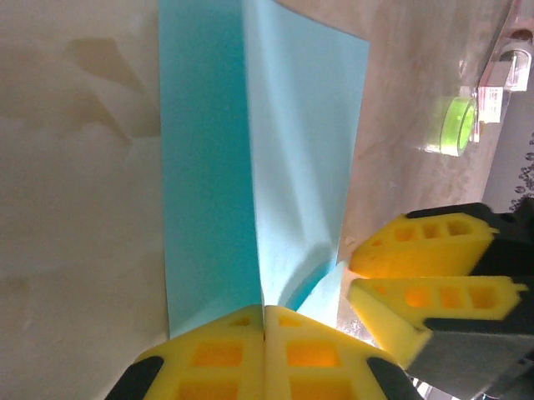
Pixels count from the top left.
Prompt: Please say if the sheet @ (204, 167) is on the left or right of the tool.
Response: left

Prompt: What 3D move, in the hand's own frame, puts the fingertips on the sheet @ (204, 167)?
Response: 16 mm to the left, 42 mm up, 13 mm forward

